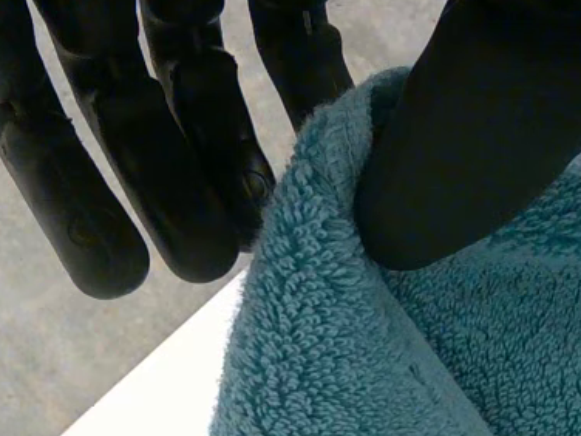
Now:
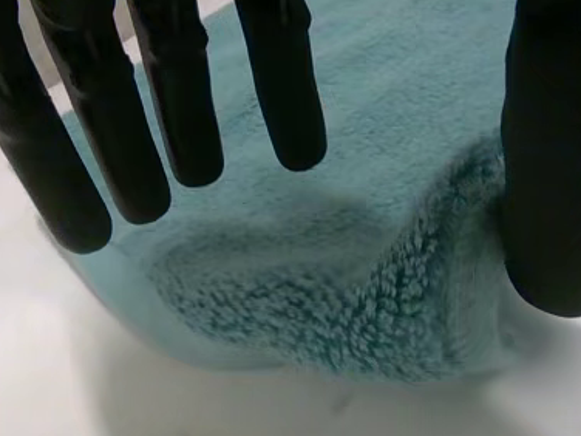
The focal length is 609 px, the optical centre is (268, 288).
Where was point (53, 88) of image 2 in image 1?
[225, 289]
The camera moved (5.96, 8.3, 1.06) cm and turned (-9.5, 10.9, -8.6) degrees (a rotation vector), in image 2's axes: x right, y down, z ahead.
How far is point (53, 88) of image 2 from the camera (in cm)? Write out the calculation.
Same point in image 1: (225, 289)
Lens distortion: small
With the camera's turn undone = (225, 289) rotated by (9.5, -10.9, 8.6) degrees = (112, 170)
Parallax in y = 170 - 88 = 82 px
Pixels from centre = 170 - 288 = -118 px
Depth = (focal length * move down - pixels from centre * move ahead) / parallax = (609 * 8.3 - (-118) * 1.06) / 82 = (5054.7 - (-125.08)) / 82 = 5179.78 / 82 = 63.2 cm
